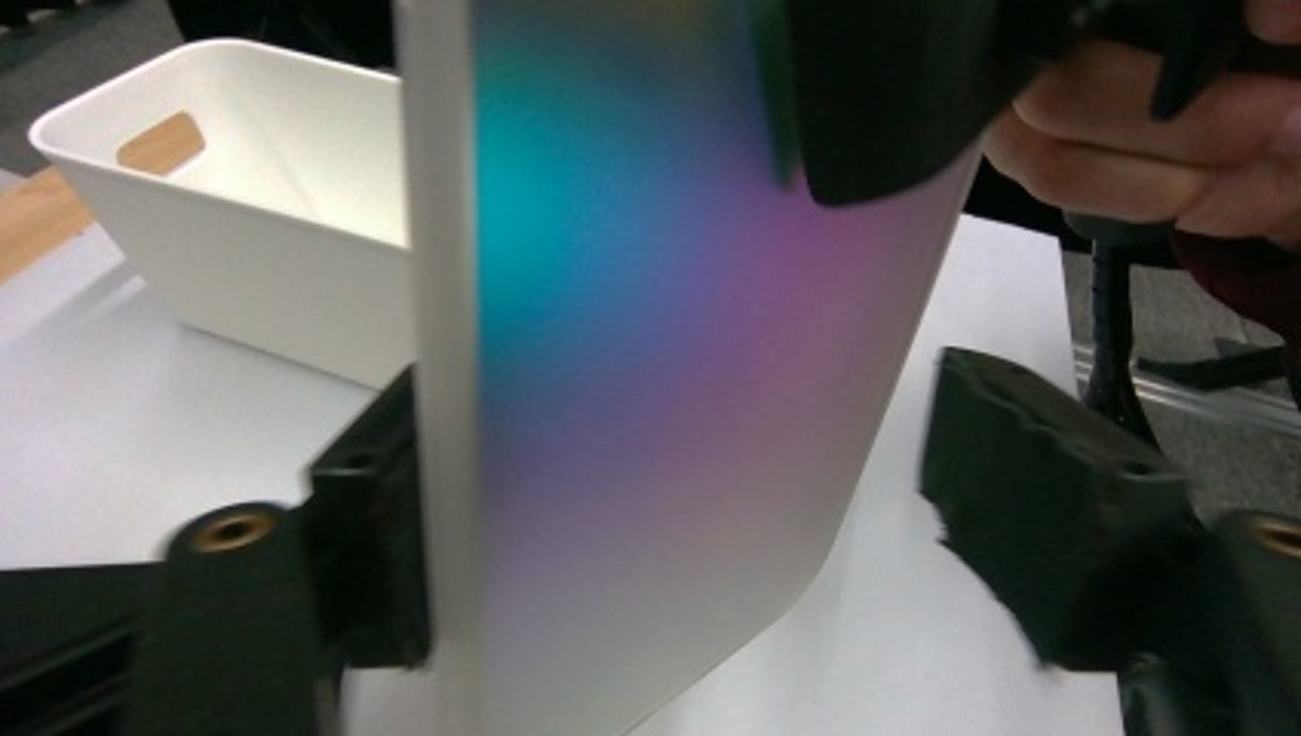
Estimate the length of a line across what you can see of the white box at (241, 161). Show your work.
Actual size ≈ 12.3 cm
Opposite edges: (202, 325), (269, 48)
Size in pixels = sqrt((269 - 202)^2 + (325 - 48)^2) = 285 px
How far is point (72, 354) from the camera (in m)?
0.289
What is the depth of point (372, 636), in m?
0.070
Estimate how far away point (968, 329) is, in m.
0.338
